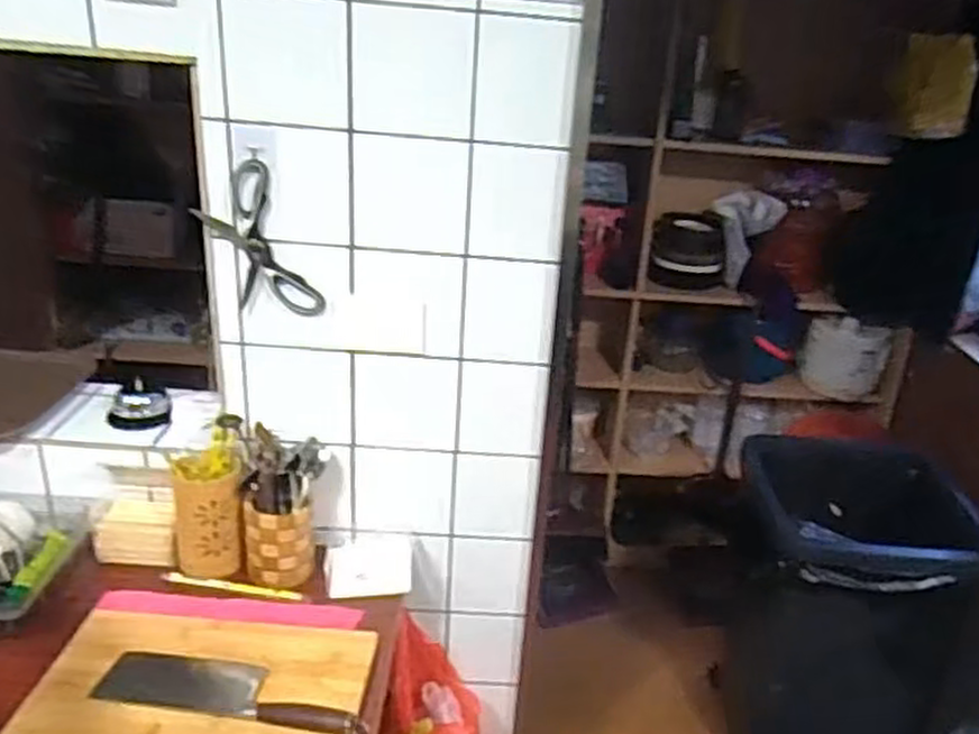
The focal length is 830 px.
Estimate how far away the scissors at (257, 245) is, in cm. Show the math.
Edges: (250, 154), (320, 316)
True size across the view ~ 22.6 cm
Apparent size = sqrt((320 - 250)**2 + (316 - 154)**2) = 176 px
Depth = focal length * true size / apparent size = 830 * 22.6 / 176 = 106.6 cm
